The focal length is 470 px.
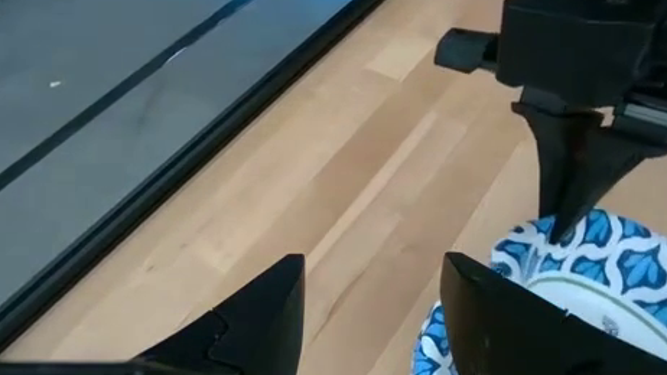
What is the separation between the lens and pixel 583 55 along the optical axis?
163 millimetres

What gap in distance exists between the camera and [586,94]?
168 millimetres

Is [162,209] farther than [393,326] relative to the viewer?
Yes

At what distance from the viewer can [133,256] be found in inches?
15.55

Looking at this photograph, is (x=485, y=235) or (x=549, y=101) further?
(x=485, y=235)

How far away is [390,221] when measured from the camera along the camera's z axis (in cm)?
39.9

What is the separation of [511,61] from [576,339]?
140 mm

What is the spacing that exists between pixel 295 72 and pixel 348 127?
3.80 inches

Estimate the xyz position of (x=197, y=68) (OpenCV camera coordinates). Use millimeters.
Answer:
(-585, -510, 2010)

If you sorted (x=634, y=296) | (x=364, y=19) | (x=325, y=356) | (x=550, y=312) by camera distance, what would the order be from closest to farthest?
(x=550, y=312), (x=634, y=296), (x=325, y=356), (x=364, y=19)

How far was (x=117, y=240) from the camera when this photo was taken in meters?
0.400

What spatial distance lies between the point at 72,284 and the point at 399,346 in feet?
0.877

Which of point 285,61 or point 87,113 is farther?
point 87,113

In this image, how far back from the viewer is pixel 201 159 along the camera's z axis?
44.5 cm

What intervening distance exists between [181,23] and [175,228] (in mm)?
2066

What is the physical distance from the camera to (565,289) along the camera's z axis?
0.273 meters

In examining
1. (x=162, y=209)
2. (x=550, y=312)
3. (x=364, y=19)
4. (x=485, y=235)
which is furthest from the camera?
(x=364, y=19)

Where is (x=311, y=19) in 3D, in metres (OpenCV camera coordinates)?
(-0.104, -0.778, 2.179)

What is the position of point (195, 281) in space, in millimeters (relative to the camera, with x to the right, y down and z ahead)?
(-112, 77, 377)

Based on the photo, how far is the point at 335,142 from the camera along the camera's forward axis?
456 millimetres

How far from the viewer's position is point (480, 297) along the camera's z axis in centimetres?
8.4

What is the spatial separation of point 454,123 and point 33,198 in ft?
5.498
